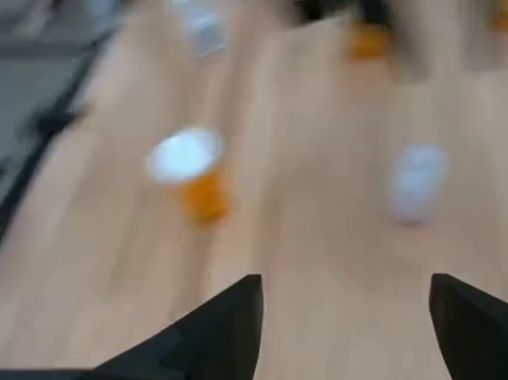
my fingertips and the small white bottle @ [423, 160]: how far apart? ~20.8 centimeters
